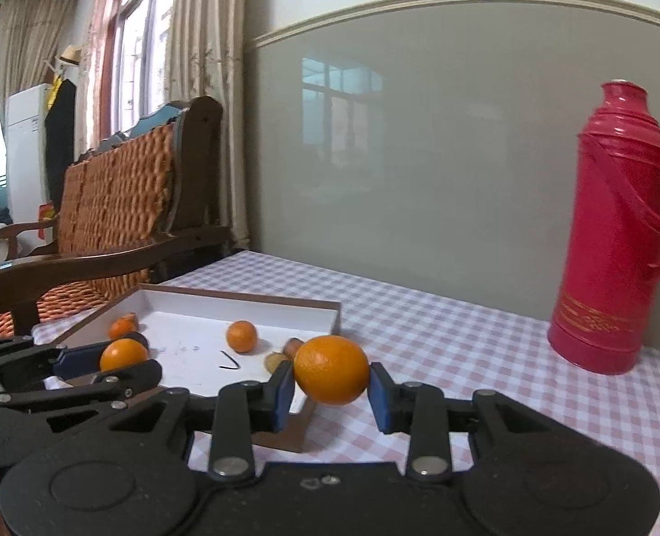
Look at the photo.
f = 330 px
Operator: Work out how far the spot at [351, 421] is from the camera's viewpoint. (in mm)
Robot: 287
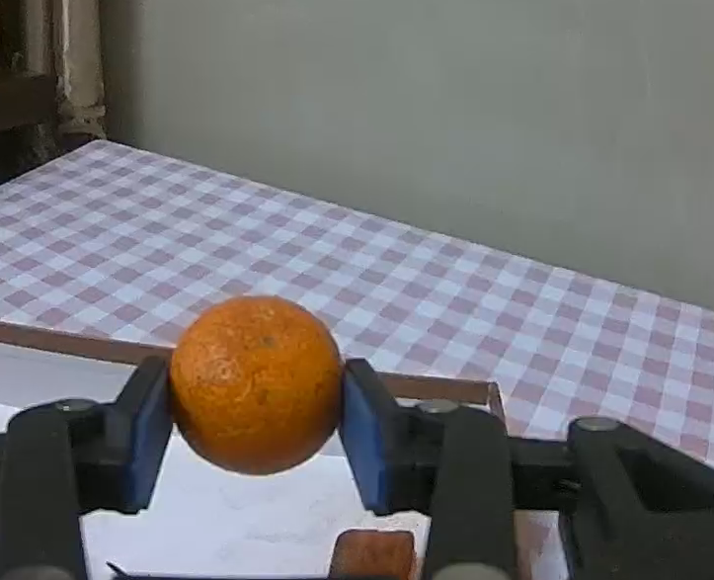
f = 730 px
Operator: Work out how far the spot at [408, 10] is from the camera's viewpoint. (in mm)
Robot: 497
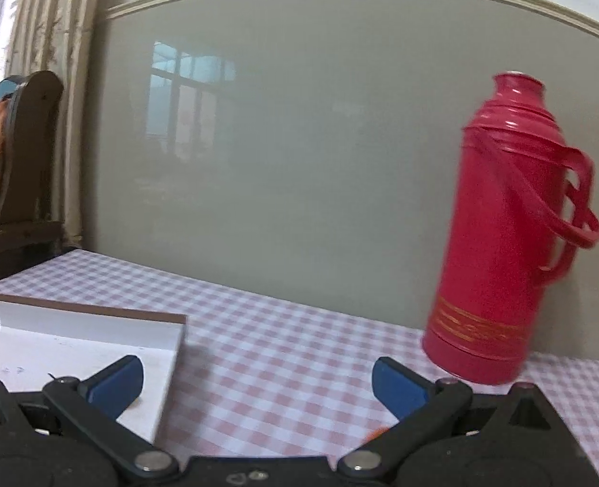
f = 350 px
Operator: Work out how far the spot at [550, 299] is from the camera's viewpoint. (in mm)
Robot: 457
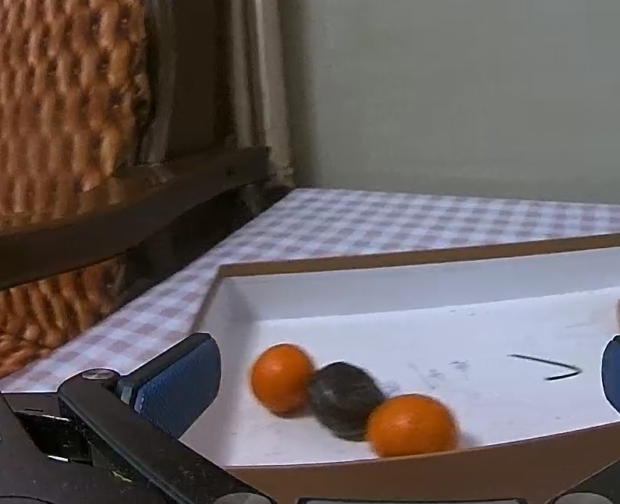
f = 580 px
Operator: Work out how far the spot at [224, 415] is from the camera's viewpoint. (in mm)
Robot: 324
